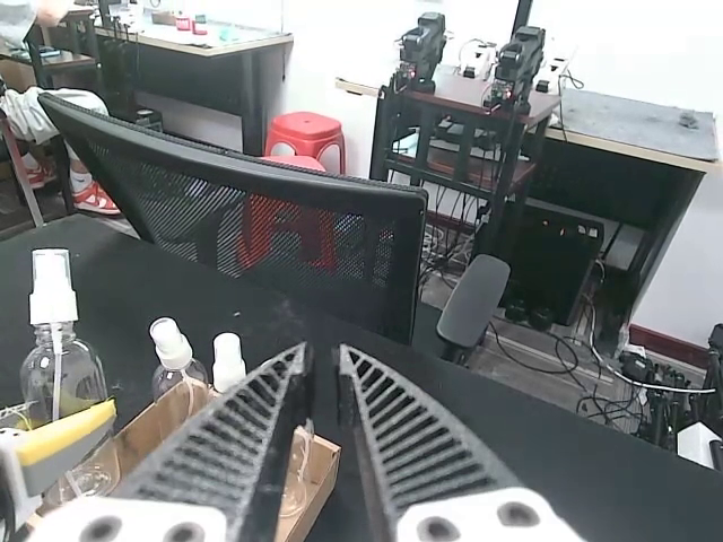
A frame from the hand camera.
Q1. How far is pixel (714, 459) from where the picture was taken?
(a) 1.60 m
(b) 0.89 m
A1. b

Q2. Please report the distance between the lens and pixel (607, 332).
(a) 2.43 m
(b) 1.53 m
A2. b

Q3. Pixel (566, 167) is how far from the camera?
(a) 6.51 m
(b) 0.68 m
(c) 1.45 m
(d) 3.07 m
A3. c

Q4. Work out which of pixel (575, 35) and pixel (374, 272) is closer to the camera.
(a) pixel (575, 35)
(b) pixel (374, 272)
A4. b

